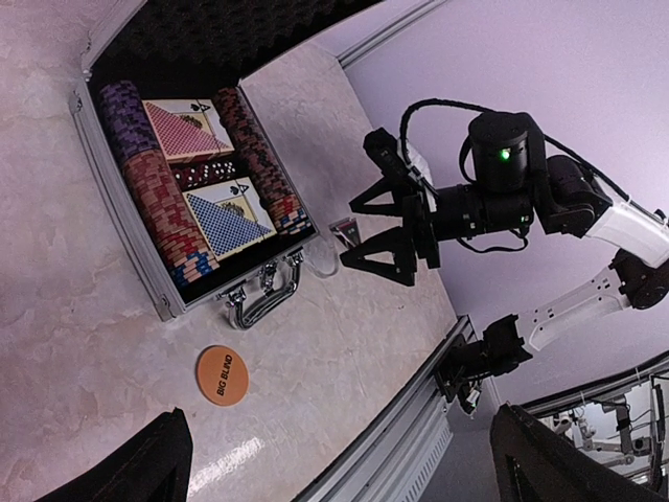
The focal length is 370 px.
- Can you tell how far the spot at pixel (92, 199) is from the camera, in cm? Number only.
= 23.5
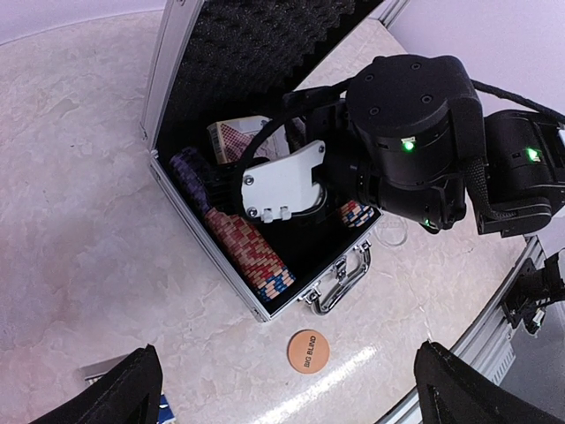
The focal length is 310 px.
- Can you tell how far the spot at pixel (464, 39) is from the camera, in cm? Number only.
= 61.9
